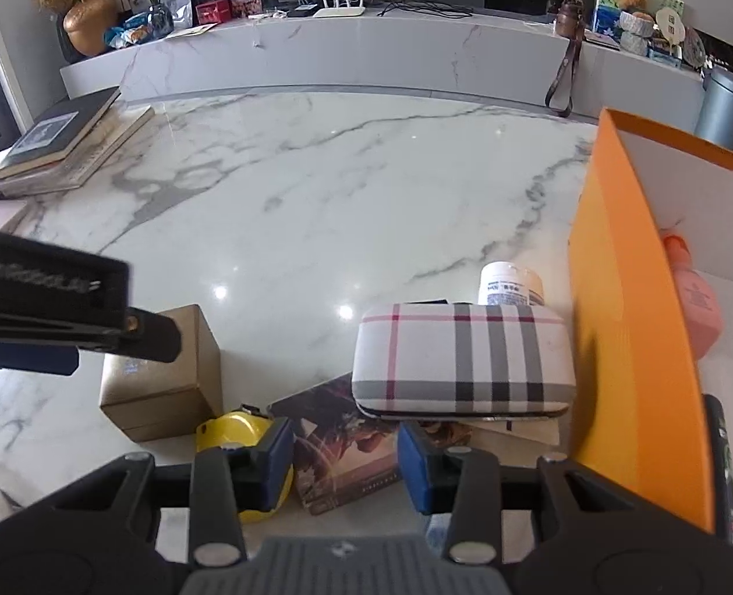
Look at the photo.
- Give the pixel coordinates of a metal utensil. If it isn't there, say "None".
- None
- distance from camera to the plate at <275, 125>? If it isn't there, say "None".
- None
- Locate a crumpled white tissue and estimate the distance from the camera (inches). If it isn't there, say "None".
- None
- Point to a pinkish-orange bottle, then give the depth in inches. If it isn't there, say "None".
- <694, 306>, 8.4 inches
